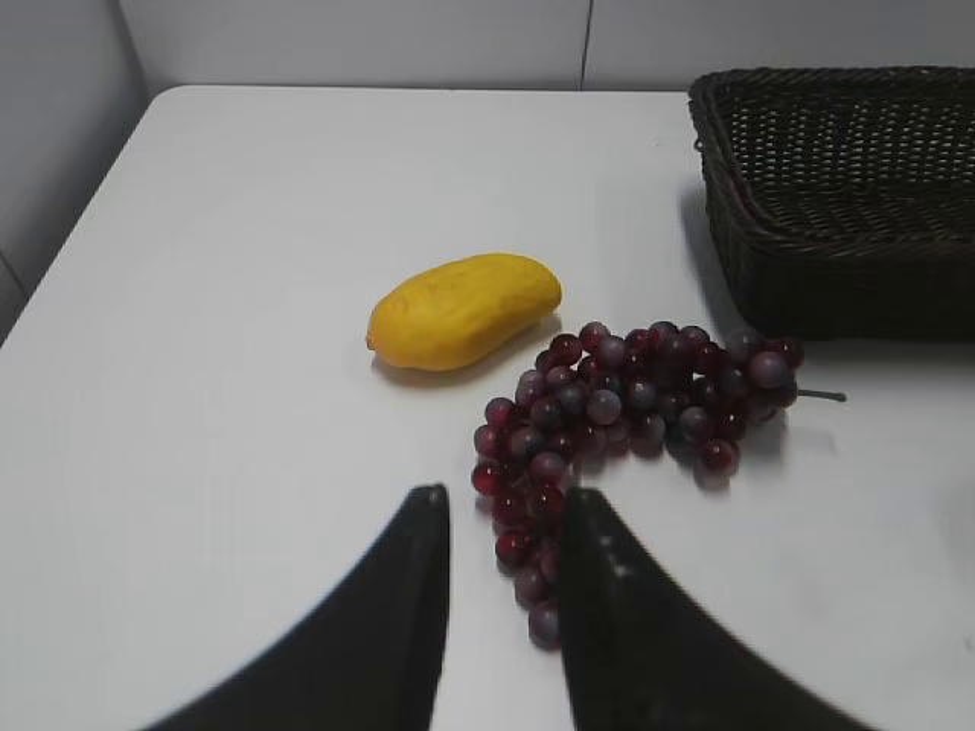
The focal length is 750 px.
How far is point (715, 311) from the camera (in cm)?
49.8
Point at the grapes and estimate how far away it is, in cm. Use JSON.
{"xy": [625, 419], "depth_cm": 40.1}
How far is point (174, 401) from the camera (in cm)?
42.4
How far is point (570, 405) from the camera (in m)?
0.381
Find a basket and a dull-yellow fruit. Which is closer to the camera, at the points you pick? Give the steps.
Basket: at (838, 198), depth ≈ 58.5 cm
Dull-yellow fruit: at (462, 311), depth ≈ 42.0 cm
Depths: 42.0 < 58.5
Answer: dull-yellow fruit
